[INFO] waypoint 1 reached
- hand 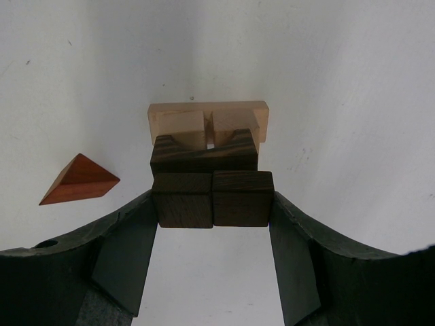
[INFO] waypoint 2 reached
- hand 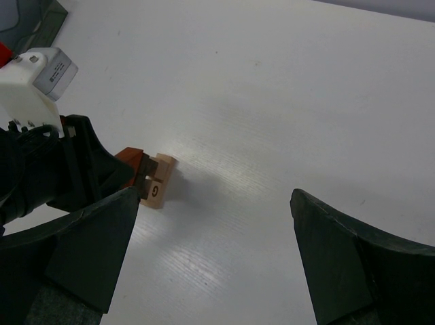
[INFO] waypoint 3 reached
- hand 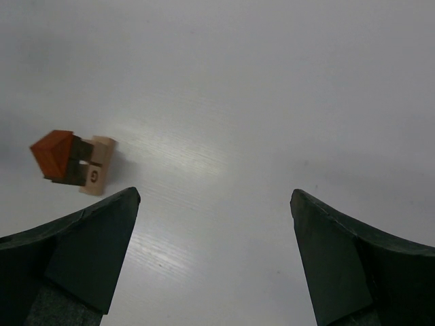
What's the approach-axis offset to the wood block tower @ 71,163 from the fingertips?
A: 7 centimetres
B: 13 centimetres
B
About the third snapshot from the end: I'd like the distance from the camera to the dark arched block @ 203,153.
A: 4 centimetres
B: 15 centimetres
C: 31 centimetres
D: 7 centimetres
B
